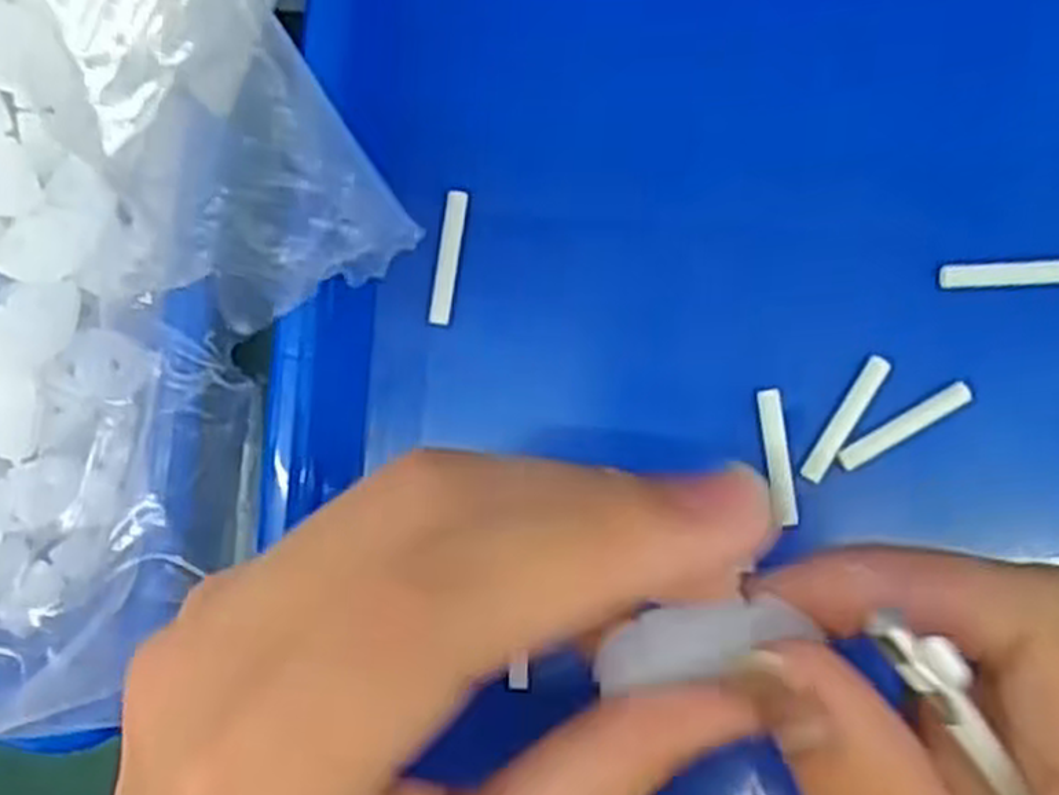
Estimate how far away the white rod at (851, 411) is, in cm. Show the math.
Edge pixels: (883, 357), (806, 480)
Physical size: about 3.5 cm
Apparent size = sqrt((883 - 806)^2 + (480 - 357)^2) = 145 px
Focal length: about 1100 px
Depth = focal length * physical size / apparent size = 1100 * 3.5 / 145 = 26.6 cm
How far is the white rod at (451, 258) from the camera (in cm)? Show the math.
Edge pixels: (458, 189), (437, 326)
Physical size: about 3.5 cm
Apparent size = sqrt((458 - 437)^2 + (326 - 189)^2) = 139 px
Depth = focal length * physical size / apparent size = 1100 * 3.5 / 139 = 27.7 cm
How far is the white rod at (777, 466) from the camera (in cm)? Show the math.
Edge pixels: (766, 389), (787, 527)
Physical size: about 3.4 cm
Apparent size = sqrt((787 - 766)^2 + (527 - 389)^2) = 140 px
Depth = focal length * physical size / apparent size = 1100 * 3.4 / 140 = 26.7 cm
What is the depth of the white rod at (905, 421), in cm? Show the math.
Edge pixels: (839, 465), (970, 388)
Physical size: about 3.7 cm
Apparent size = sqrt((970 - 839)^2 + (465 - 388)^2) = 152 px
Depth = focal length * physical size / apparent size = 1100 * 3.7 / 152 = 26.8 cm
